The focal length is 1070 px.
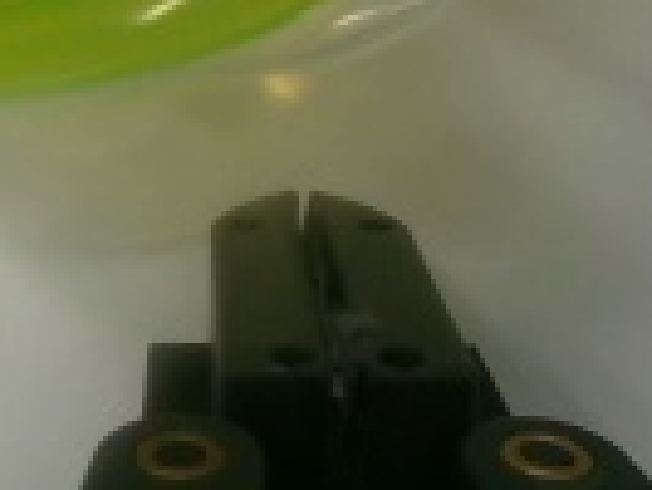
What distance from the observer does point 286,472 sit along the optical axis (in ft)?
0.256

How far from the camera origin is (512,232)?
12.7 cm

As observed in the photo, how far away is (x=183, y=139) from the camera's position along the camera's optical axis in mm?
121

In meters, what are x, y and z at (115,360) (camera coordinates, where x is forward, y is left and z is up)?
(0.120, 0.024, -0.013)

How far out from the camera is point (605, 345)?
4.77 inches

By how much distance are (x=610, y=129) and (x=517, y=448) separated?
6.7cm

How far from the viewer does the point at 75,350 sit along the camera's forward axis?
0.397 feet

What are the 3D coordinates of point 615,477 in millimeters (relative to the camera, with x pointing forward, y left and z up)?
(73, -19, -15)

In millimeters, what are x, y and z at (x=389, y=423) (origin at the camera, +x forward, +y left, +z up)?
(78, -4, -13)

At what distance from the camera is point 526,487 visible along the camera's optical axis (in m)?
0.072

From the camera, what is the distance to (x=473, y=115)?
0.133 metres

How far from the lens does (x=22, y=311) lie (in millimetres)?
123

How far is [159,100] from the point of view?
0.121 m
